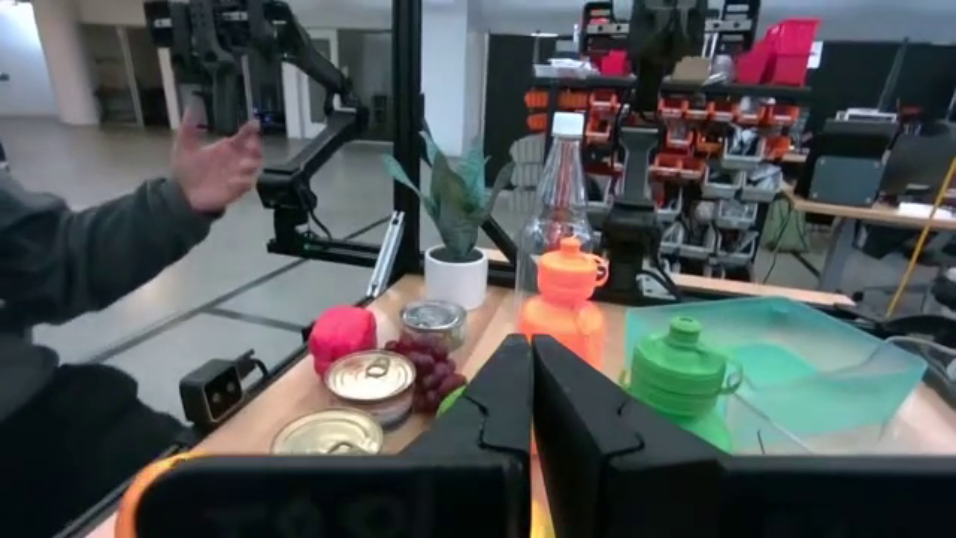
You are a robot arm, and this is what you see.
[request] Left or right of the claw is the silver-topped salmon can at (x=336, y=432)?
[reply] left
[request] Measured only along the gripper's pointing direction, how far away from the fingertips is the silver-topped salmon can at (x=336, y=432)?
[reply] about 22.3 cm
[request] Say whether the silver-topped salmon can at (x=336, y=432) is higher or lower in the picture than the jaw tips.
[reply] lower
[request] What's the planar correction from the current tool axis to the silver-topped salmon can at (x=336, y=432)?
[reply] left: 12.7 cm, down: 20.4 cm
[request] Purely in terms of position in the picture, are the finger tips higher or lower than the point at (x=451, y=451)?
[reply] higher
